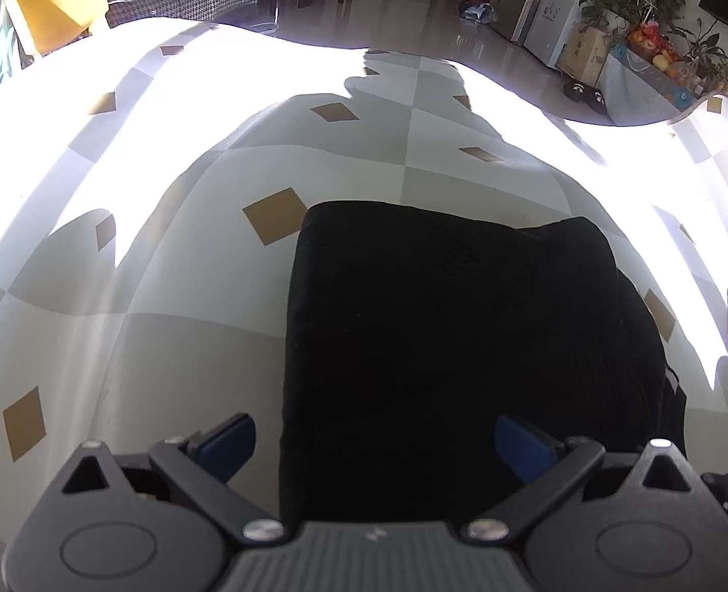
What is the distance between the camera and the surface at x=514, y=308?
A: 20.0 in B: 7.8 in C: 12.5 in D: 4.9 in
B
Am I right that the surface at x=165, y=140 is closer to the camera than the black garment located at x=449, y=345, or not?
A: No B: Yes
A
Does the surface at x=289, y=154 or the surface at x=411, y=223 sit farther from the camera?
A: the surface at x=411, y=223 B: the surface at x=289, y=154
B
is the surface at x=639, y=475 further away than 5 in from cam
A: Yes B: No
B
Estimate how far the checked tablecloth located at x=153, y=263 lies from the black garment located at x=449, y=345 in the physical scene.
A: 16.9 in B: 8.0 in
B
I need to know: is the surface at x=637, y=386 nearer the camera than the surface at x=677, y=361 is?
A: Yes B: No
A
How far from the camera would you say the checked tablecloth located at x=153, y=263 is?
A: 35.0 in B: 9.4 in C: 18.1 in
B
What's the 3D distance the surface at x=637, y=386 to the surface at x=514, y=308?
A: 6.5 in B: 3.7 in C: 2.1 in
B
